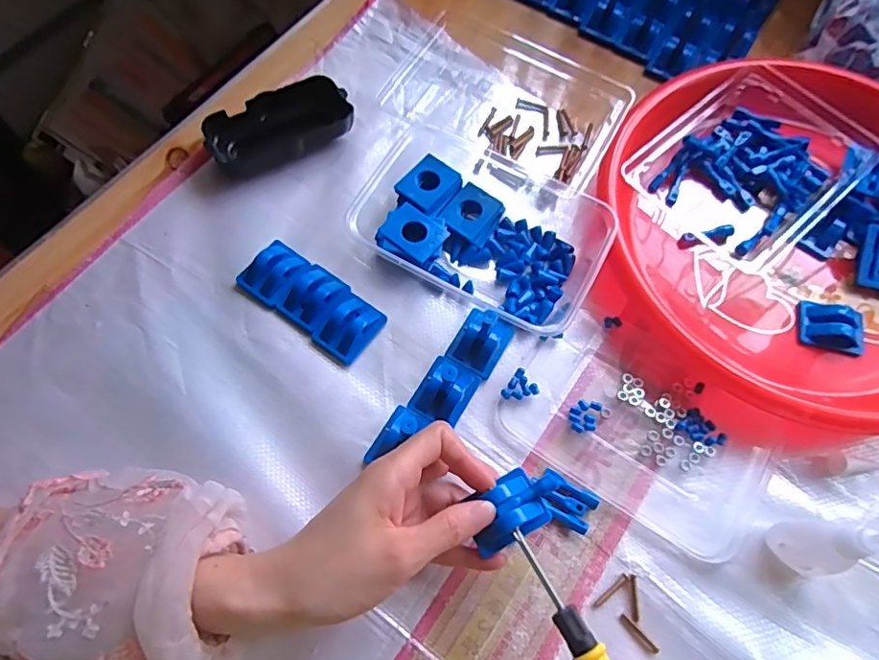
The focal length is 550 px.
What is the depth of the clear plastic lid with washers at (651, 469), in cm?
36.0
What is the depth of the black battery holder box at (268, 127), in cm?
42.3
